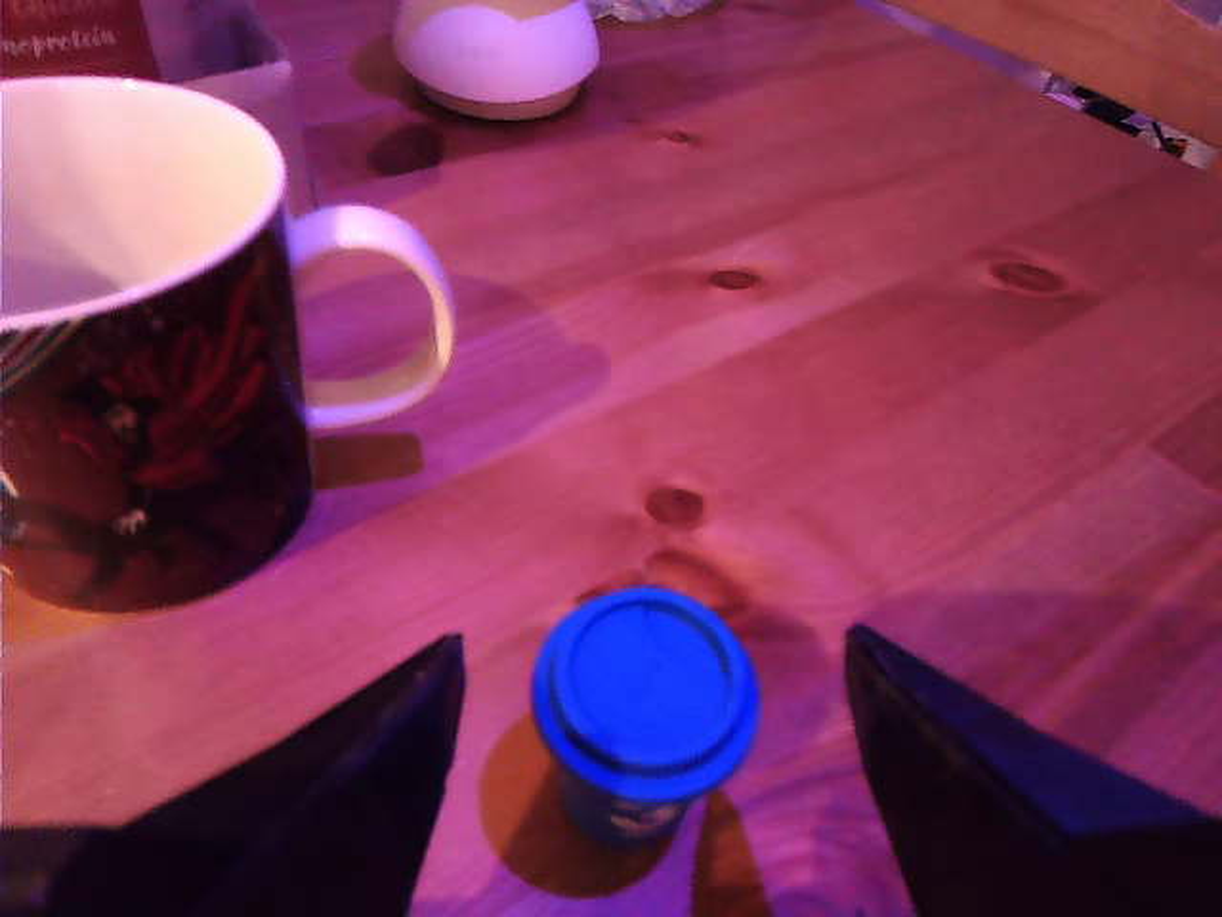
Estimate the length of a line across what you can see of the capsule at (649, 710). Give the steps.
Actual span ≈ 3.5 cm
Endpoints: (548, 746), (755, 674)
Span in pixels = √((755 - 548)² + (746 - 674)²) = 219 px
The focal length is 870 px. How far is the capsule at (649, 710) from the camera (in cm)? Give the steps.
Distance = focal length × actual span / span in pixels = 870 × 3.5 / 219 = 13.9 cm
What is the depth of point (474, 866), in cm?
15.2
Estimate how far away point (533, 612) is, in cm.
19.0
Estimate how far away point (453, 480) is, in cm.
21.4
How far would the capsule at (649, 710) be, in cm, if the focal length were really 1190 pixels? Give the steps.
Distance = focal length × actual span / span in pixels = 1190 × 3.5 / 219 = 19.0 cm
